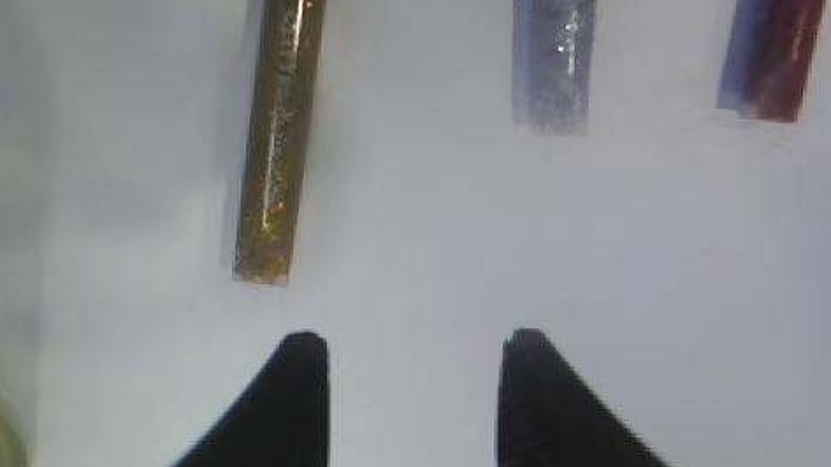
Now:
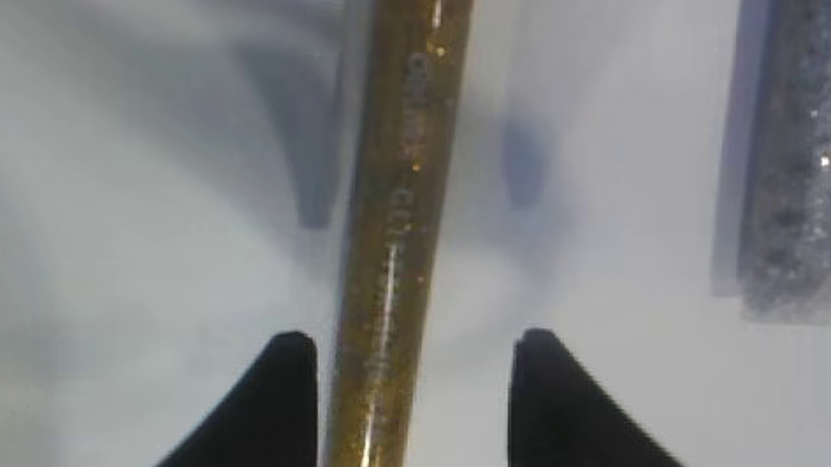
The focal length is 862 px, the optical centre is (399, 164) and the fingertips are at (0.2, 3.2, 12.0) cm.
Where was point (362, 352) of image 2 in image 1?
[266, 133]
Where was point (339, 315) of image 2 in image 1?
[251, 107]
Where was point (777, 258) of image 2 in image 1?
[545, 83]
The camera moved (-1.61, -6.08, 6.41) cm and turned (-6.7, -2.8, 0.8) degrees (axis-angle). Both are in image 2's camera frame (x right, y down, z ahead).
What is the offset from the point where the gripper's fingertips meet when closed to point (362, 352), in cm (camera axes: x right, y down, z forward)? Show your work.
Match in image 1: (266, 133)
Lens distortion: small
Without the rotation = (266, 133) rotated by (6.7, 2.8, -0.8) degrees = (307, 33)
Shift in y = 33 - 352 = -319 px
Pixels from centre = 33 - 164 = -131 px
Depth = (focal length × move down - pixels from centre × move ahead) / shift = (862 × (-6.08) - (-131) × 6.41) / (-319) = (-5240.96 - (-839.71)) / (-319) = -4401.25 / (-319) = 13.8 cm
Right of the camera = (x - centre x) × depth / focal length = (362 - 399) × 13.8 / 862 = -0.6 cm
Down from the camera = (y - centre y) × depth / focal length = (352 - 164) × 13.8 / 862 = 3.0 cm
Offset = (right, down, depth) - fingertips = (-0.6, 3.0, 13.8) - (0.2, 3.2, 12.0) = (-0.8, -0.2, 1.8) cm
If I closed now, would that point be between the fingertips? no
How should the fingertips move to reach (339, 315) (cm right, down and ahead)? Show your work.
Match in image 1: (251, 107)
Lens distortion: small
Without the rotation = (251, 107) rotated by (6.7, 2.8, -0.8) degrees = (291, 7)
Shift in y = 7 - 315 = -308 px
Pixels from centre = 7 - 164 = -157 px
Depth = (focal length × move down - pixels from centre × move ahead) / shift = (862 × (-6.08) - (-157) × 6.41) / (-308) = (-5240.96 - (-1006.37)) / (-308) = -4234.59 / (-308) = 13.7 cm
Right of the camera = (x - centre x) × depth / focal length = (339 - 399) × 13.7 / 862 = -1.0 cm
Down from the camera = (y - centre y) × depth / focal length = (315 - 164) × 13.7 / 862 = 2.4 cm
Offset = (right, down, depth) - fingertips = (-1.0, 2.4, 13.7) - (0.2, 3.2, 12.0) = (-1.2, -0.8, 1.7) cm
If I closed now, would that point be between the fingertips? no
